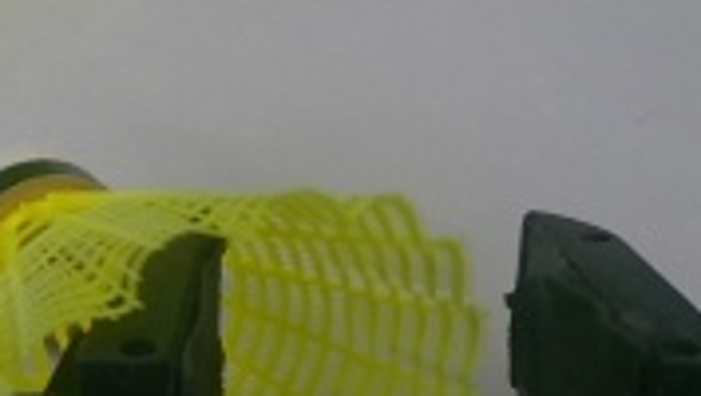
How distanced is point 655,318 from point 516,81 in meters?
0.10

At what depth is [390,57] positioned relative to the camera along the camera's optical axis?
0.17m

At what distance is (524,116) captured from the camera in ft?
0.53

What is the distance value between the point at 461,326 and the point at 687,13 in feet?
0.28

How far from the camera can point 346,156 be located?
15.7 cm

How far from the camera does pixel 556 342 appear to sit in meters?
0.09

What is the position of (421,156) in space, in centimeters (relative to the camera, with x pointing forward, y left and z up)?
(15.7, -1.3, 0.7)

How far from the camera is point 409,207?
0.14 m

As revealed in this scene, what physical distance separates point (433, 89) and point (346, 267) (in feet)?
0.17

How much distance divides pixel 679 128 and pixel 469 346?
2.43 inches

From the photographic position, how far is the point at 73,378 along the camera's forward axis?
0.07 meters

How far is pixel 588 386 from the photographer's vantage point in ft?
0.26

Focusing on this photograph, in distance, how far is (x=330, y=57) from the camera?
0.17 meters

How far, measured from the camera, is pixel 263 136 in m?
0.16

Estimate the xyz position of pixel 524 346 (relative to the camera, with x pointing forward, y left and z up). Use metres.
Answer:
(0.096, -0.019, -0.016)

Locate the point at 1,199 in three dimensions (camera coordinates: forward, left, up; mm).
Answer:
(111, 46, 0)
